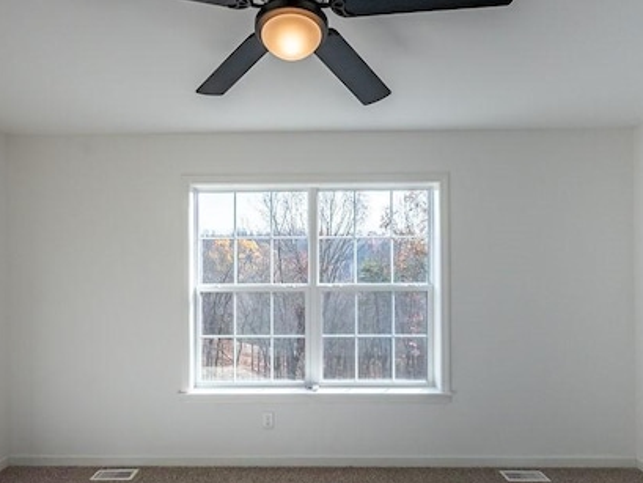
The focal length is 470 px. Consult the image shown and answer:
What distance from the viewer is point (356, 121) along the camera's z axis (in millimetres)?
3215

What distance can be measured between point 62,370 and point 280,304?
5.39ft

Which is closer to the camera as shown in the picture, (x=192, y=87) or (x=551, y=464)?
(x=192, y=87)

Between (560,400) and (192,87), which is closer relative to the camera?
(192,87)

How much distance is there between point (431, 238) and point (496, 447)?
1544mm

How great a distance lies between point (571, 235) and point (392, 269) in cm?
126

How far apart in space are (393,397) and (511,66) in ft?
7.08

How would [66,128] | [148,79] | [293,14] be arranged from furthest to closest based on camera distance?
[66,128] → [148,79] → [293,14]

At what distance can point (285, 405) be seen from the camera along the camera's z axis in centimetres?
328

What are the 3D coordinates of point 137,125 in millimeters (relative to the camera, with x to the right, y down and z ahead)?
(-1253, -783, 3188)

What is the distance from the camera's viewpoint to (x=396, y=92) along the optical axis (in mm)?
2720

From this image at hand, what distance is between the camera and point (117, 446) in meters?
3.21

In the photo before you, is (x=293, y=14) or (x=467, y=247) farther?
(x=467, y=247)

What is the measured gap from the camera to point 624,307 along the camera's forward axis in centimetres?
341

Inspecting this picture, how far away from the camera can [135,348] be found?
10.7 feet

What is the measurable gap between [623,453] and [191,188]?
3.57 meters

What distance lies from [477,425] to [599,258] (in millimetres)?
1448

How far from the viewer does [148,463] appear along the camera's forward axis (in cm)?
319

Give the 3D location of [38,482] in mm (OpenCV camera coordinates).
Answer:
(-1867, 1584, 2907)

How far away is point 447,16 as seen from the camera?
1.96 meters

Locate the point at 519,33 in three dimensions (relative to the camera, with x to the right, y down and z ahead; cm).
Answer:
(83, -87, 211)

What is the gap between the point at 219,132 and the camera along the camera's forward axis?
3.41 meters

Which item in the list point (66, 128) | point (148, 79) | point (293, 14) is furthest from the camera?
point (66, 128)
